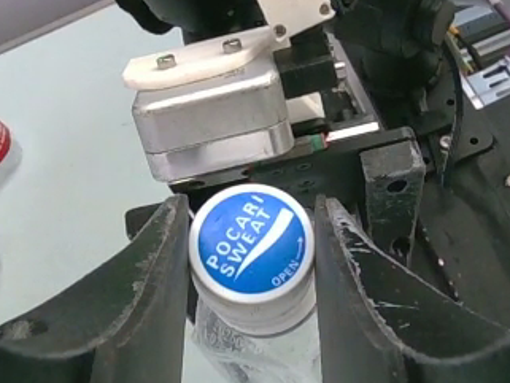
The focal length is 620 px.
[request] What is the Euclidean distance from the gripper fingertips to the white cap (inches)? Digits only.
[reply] 0.4
